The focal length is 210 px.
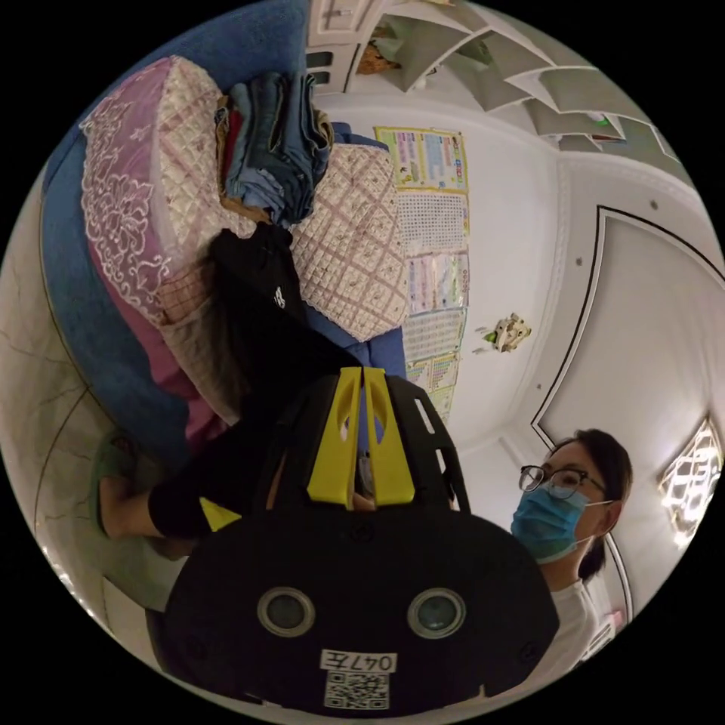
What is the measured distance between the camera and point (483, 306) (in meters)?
2.78

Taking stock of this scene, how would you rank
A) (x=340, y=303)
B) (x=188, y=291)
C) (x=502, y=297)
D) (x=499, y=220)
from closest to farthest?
(x=188, y=291) < (x=340, y=303) < (x=499, y=220) < (x=502, y=297)

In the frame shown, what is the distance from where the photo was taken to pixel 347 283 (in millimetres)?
1466

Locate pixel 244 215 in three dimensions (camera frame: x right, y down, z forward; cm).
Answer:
(-50.2, -63.5, 65.5)

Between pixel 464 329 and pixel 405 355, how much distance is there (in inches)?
38.95

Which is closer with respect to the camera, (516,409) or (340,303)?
(340,303)

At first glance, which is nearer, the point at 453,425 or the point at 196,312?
the point at 196,312

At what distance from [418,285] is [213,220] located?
7.612 ft

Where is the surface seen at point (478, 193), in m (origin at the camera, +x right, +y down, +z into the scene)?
(1.350, -2.113, 1.815)

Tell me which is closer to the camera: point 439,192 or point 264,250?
point 264,250

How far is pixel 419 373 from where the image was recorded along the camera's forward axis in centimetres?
325.8

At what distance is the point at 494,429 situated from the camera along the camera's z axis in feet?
16.96

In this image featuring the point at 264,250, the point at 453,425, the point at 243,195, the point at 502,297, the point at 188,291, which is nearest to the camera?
the point at 188,291

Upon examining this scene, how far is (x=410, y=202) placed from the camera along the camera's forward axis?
1811 millimetres

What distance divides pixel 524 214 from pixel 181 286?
3739 millimetres

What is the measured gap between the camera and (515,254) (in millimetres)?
2380

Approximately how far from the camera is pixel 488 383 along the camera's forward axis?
386.1 cm

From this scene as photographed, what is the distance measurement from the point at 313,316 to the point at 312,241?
54.3cm

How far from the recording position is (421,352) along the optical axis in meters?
3.01

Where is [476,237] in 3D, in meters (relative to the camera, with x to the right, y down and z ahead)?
(1.390, -1.657, 2.155)

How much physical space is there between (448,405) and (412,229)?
10.380 ft

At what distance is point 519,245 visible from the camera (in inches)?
90.80

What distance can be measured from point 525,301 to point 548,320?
102.7 cm
